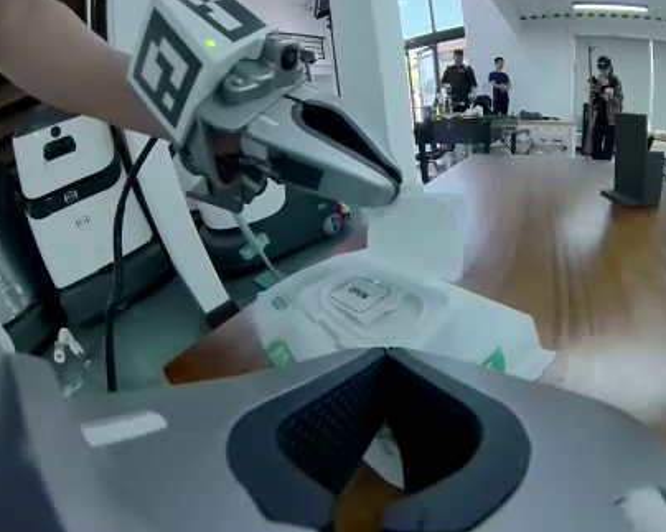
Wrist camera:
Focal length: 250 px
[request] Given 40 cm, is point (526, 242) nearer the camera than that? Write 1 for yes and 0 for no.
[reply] 1
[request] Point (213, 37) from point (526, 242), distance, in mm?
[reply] 340 mm
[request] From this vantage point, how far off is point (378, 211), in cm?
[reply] 16.8 cm
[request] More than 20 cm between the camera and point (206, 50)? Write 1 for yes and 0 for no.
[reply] 0
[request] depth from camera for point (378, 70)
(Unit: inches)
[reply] 30.8 in
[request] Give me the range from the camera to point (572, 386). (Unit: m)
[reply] 0.107 m
